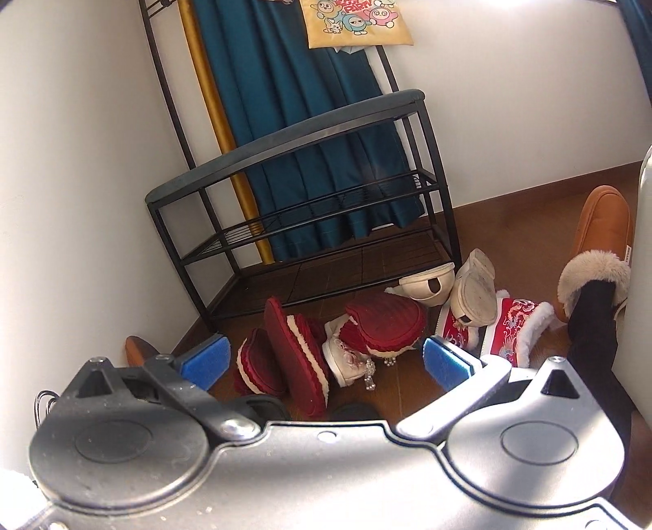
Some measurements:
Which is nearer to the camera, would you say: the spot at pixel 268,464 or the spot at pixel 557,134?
The spot at pixel 268,464.
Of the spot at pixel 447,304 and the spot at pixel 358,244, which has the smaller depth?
The spot at pixel 447,304.
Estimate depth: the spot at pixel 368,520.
3.4cm.
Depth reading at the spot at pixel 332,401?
53.2cm.
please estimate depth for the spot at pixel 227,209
112.7cm.
